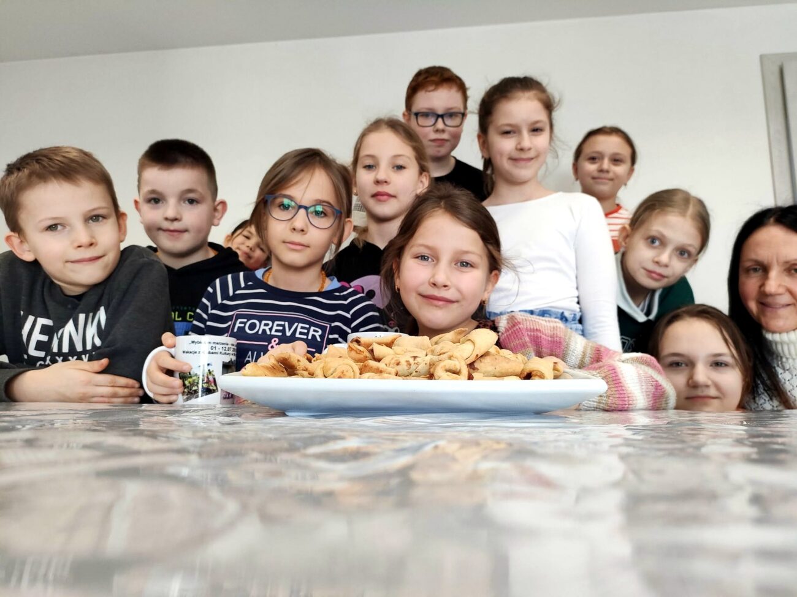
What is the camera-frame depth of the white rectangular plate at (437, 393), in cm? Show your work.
Opposite edges: (217, 386), (605, 391)
Actual size parallel to the image plane ≈ 27.8 cm
Apparent size = √((605 - 217)² + (391 - 386)²) = 388 px
Focal length ≈ 630 px
Depth = focal length × actual size / apparent size = 630 × 27.8 / 388 = 45.1 cm
